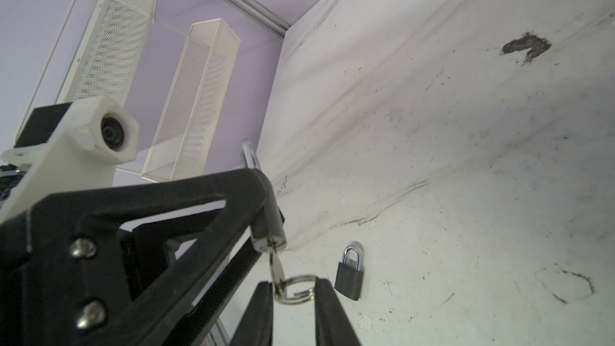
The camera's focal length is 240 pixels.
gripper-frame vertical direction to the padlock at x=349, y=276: down
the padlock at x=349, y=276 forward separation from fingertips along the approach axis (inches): 4.8
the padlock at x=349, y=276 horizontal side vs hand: right
